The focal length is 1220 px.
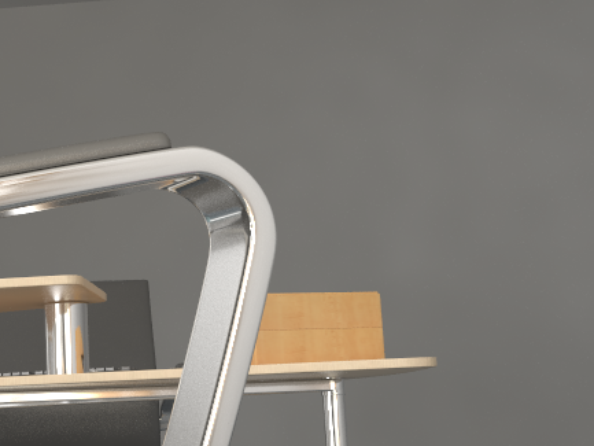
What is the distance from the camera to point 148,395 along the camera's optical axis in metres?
2.16

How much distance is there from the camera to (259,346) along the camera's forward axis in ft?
6.48

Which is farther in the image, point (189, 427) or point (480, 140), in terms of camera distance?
point (480, 140)

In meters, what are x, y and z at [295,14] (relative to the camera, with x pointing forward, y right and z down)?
(6.76, -0.01, -1.15)

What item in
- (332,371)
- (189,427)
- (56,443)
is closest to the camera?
(189,427)

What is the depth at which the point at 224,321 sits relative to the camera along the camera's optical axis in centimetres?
58

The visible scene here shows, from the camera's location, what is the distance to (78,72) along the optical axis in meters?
6.70

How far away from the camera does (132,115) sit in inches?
262

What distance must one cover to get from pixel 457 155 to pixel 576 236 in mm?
740

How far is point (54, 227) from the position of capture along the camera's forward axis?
21.5 feet

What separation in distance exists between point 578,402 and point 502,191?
3.77 feet

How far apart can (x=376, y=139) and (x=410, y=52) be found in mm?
517

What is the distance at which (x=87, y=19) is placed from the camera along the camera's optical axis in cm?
674

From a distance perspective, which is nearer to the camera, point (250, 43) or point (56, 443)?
point (56, 443)

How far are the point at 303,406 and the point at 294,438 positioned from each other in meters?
0.17

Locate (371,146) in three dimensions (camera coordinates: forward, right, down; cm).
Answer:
(666, 39, -41)

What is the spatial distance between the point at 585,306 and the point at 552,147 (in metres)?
0.85

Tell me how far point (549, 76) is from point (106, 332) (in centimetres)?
403

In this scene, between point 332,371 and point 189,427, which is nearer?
point 189,427

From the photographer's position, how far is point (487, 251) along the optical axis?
6576mm

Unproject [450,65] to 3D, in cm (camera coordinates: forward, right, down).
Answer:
(673, 82, -86)

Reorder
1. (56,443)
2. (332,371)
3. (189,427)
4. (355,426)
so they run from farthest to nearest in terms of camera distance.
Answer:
(355,426) > (56,443) > (332,371) > (189,427)

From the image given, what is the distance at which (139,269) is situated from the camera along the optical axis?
21.4ft
